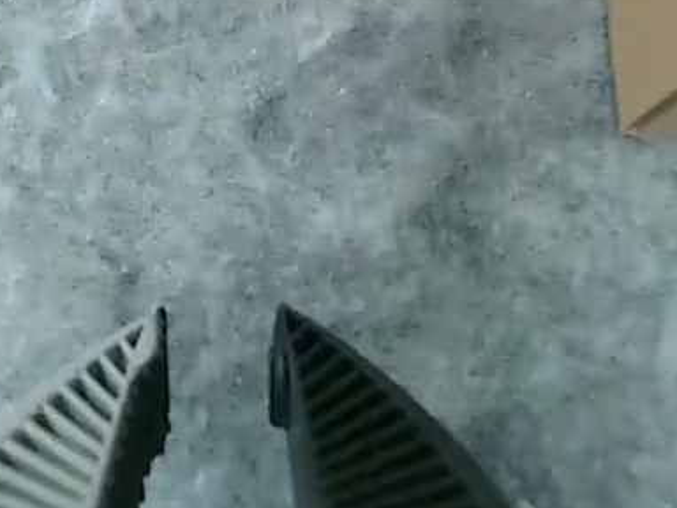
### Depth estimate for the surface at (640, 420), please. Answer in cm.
about 14.5 centimeters

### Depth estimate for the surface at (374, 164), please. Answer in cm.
about 15.2 centimeters

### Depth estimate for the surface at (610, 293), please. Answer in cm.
about 14.9 centimeters

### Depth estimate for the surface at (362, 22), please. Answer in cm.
about 15.8 centimeters

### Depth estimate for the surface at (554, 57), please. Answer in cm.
about 15.8 centimeters

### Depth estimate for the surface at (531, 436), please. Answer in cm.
about 14.3 centimeters

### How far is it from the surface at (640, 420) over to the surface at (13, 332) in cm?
about 11.3 centimeters

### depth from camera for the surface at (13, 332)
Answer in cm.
about 14.3 centimeters

